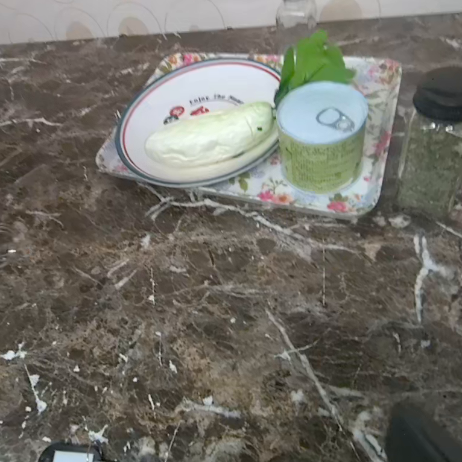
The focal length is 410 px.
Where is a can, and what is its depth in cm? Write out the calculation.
Pixel: (324, 108)
Edges: (279, 137), (363, 137)
Apparent span = 363 − 279 = 84 px
Actual span ≈ 6.6 cm
Distance from the camera = focal length × actual span ÷ apparent span = 410 × 6.6 ÷ 84 = 32.2 cm
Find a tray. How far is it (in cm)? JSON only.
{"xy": [259, 187], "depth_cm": 39.0}
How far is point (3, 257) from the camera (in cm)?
41.8
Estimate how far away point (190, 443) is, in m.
0.271
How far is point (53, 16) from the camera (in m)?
0.724
